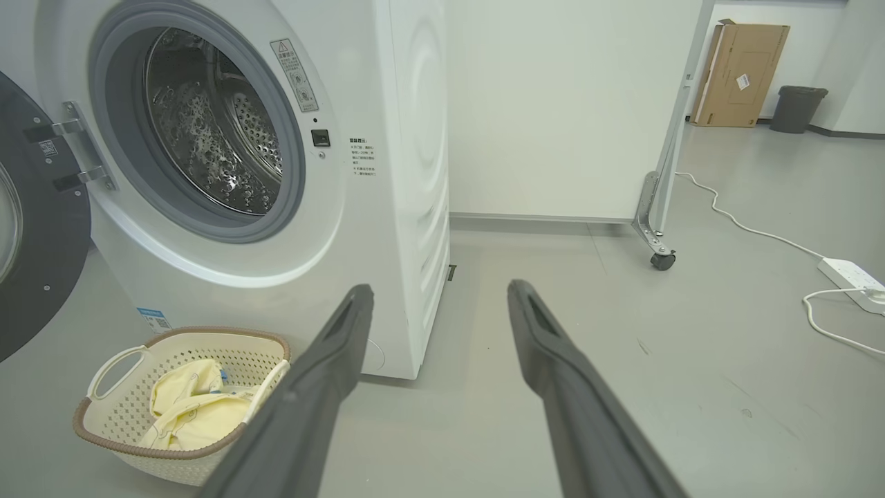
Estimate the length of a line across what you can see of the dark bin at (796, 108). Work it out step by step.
Actual size ~ 25.8 cm
Opposite edges: (777, 103), (813, 113)
Size in the image = sqrt((813 - 777)**2 + (113 - 103)**2) = 37 px
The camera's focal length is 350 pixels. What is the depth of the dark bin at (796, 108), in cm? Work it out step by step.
Depth = focal length * actual size / size in the image = 350 * 25.8 / 37 = 244.1 cm
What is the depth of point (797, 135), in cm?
227.1
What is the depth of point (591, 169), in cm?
103.0
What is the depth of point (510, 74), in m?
0.93
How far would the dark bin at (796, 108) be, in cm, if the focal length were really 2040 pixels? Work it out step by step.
Depth = focal length * actual size / size in the image = 2040 * 25.8 / 37 = 1422.5 cm
